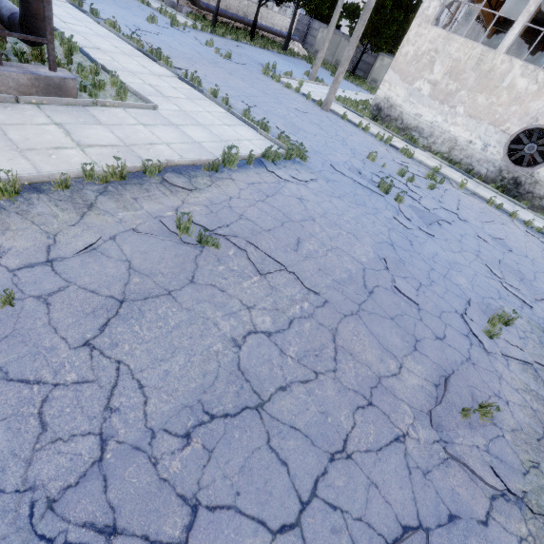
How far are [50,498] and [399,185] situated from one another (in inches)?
478

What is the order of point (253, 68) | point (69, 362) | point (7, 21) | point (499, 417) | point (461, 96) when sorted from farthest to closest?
point (253, 68) > point (461, 96) > point (7, 21) > point (499, 417) > point (69, 362)

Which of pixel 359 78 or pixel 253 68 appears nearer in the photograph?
pixel 253 68

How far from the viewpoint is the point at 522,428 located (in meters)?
4.73

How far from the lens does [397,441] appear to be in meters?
3.84

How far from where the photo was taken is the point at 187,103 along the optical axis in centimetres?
1020

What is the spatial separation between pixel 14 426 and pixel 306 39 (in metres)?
53.4

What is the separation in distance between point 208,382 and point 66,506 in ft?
5.02

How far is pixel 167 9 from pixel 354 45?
20.8 metres

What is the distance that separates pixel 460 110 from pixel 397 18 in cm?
2552

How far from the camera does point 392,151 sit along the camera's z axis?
1510cm

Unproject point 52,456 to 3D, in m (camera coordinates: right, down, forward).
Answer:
(-1.87, 1.57, 2.63)

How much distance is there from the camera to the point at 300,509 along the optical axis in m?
2.98

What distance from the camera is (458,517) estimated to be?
11.3 ft

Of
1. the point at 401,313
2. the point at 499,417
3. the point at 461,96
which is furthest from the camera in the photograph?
the point at 461,96

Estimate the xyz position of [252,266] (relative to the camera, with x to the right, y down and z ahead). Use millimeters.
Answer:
(-341, -96, 5275)

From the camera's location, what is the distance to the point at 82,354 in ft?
10.8

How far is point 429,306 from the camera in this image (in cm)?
627

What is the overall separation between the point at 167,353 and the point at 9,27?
8.88m

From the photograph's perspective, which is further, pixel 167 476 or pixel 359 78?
pixel 359 78

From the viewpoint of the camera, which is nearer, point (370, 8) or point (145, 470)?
point (145, 470)

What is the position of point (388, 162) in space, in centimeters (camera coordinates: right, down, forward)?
(511, -484, 1327)

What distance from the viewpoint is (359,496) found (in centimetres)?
324
